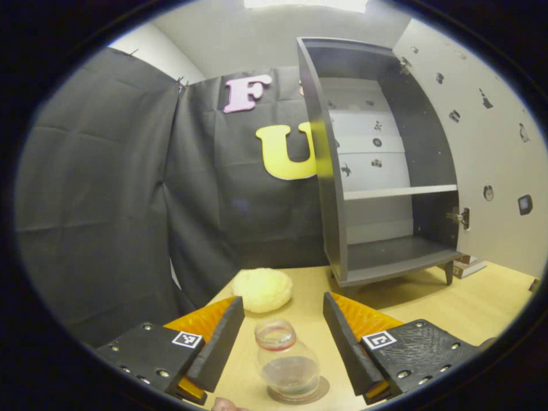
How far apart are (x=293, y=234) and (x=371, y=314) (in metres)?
0.753

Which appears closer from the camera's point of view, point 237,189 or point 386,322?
point 386,322

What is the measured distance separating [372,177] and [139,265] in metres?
1.077

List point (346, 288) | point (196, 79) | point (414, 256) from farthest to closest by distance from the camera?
point (196, 79) → point (346, 288) → point (414, 256)

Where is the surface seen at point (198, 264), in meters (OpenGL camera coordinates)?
(-0.413, -0.357, -0.883)

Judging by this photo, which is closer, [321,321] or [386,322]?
[386,322]

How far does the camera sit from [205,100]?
3.109 feet

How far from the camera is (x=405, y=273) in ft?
1.054

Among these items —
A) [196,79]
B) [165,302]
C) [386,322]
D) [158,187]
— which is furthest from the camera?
[196,79]

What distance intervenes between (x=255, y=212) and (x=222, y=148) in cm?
42.6

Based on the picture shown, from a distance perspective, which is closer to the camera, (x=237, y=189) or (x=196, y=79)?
(x=237, y=189)

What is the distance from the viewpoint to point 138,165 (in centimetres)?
69.4

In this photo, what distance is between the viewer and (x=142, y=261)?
0.627 m

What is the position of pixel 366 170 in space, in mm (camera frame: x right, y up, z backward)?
(367, 158, -647)

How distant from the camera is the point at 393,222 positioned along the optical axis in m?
0.616

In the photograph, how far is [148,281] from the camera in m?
0.613

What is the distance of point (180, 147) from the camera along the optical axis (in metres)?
0.898

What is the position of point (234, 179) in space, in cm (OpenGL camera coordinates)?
(-19.5, 14.4, -87.0)

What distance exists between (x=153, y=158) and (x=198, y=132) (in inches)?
12.20

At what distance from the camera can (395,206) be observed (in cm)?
61.4

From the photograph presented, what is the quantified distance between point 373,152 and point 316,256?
601 millimetres

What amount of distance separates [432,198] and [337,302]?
62.3 cm

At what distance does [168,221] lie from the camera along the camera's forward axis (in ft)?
2.894
